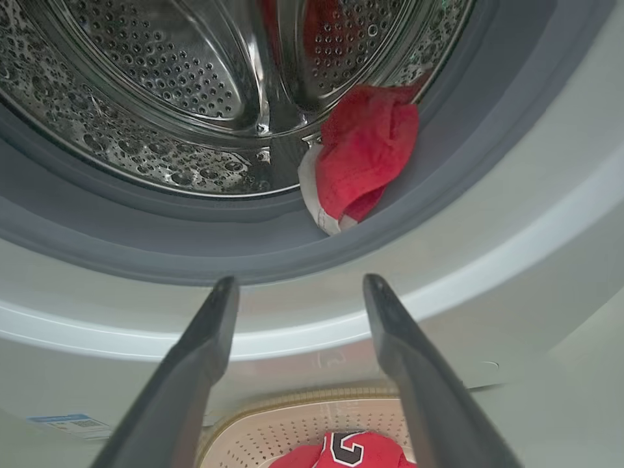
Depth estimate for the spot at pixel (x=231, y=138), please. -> About 522 mm
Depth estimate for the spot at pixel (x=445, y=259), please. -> About 219 mm
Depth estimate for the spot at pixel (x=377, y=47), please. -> About 471 mm
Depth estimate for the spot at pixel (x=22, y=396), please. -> About 277 mm
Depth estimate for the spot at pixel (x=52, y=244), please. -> About 179 mm
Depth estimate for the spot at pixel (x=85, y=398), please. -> About 282 mm
